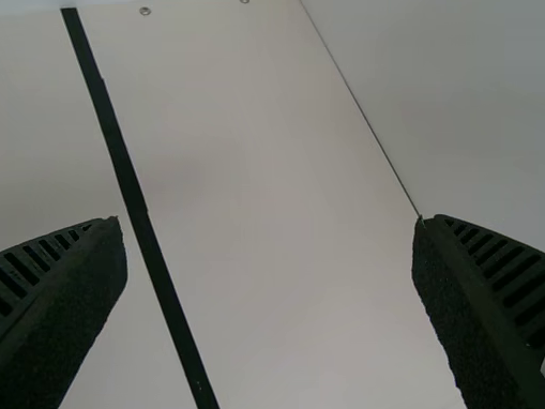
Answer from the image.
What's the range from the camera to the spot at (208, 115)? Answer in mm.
514 mm
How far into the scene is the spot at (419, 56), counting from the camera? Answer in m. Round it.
0.45 m
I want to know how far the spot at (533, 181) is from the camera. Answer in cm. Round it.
37 cm
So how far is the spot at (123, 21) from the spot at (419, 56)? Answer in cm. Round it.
37 cm
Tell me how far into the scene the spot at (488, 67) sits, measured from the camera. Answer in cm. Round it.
38 cm
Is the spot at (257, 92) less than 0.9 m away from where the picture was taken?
yes
